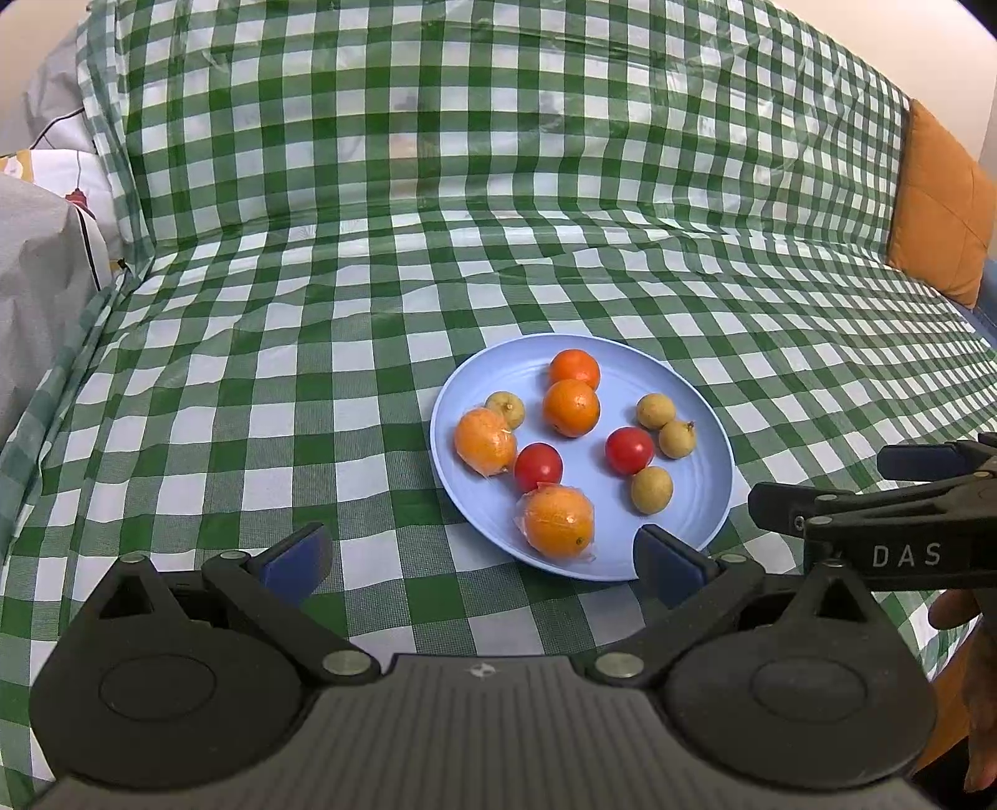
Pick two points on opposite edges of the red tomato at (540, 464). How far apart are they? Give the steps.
Actual size ≈ 2.8 cm
Opposite edges: (513, 472), (561, 459)
Size in the image = √((561 − 513)² + (472 − 459)²) = 50 px
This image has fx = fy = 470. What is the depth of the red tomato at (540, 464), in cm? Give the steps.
Distance from the camera = focal length × actual size / size in the image = 470 × 2.8 / 50 = 26.3 cm
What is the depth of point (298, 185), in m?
0.464
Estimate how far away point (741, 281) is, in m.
0.501
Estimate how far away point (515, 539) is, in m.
0.245
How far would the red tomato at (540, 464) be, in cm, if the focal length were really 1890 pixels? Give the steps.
Distance from the camera = focal length × actual size / size in the image = 1890 × 2.8 / 50 = 105.8 cm
